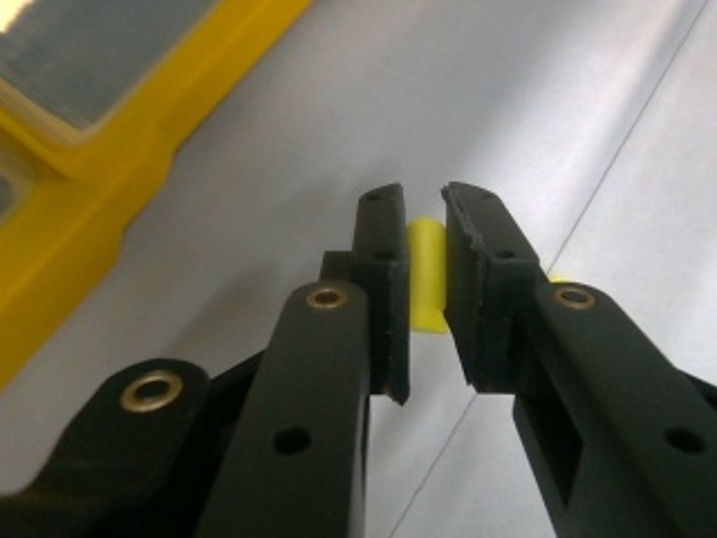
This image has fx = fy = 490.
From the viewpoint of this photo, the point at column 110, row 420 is 6.0 centimeters away.
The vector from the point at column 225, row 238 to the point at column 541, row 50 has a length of 12.1 centimeters.
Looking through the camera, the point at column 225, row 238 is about 14.4 centimeters away.
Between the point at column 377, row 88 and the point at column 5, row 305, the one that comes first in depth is the point at column 5, row 305.
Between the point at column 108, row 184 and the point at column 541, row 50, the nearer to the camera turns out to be the point at column 108, row 184.
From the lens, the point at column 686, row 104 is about 15.4 centimeters away.
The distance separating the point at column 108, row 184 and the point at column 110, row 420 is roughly 8.2 centimeters.
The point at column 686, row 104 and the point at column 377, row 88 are 10.3 centimeters apart.
